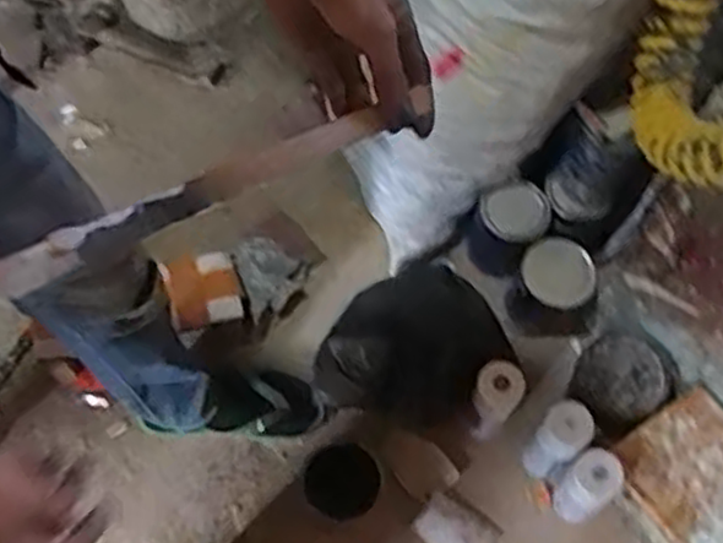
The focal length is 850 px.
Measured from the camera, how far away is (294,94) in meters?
1.558

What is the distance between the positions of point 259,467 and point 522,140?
605mm

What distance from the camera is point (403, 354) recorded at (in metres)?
1.086

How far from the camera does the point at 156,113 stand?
1530 millimetres

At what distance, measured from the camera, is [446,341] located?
114.2cm

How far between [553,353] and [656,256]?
26.0cm

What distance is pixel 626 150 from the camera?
3.932ft

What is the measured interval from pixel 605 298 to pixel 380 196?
0.376 metres

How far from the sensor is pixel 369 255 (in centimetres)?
143.8

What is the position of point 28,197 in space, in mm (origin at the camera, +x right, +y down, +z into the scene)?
(-265, -59, 682)

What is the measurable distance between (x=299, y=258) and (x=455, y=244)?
0.260 m

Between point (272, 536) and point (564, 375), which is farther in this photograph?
point (564, 375)

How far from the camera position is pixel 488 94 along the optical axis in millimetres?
1128

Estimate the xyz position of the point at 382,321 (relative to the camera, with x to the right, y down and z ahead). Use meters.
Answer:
(0.028, 0.065, 1.100)

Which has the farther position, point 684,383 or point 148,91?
point 148,91

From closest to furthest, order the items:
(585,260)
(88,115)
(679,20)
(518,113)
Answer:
(679,20)
(518,113)
(585,260)
(88,115)

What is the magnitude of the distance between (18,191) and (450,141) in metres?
0.662

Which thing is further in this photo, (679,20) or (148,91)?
(148,91)

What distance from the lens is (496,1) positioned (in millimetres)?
1033

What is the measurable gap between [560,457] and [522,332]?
0.877 ft

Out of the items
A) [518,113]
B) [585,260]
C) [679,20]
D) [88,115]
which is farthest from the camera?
[88,115]

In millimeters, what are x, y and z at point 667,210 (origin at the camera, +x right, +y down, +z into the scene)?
(380, -76, 1042)

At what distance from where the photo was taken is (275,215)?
1.401 m
